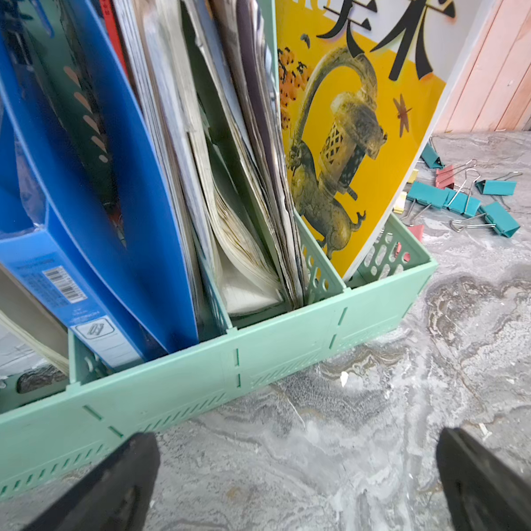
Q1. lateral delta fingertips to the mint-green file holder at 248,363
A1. For the mint-green file holder at 248,363: 3.3 centimetres left.

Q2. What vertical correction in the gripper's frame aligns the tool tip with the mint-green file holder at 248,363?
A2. In the tool frame, the vertical correction needed to align with the mint-green file holder at 248,363 is 5.3 centimetres down.

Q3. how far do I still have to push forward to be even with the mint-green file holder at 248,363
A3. Around 8.9 centimetres to go.

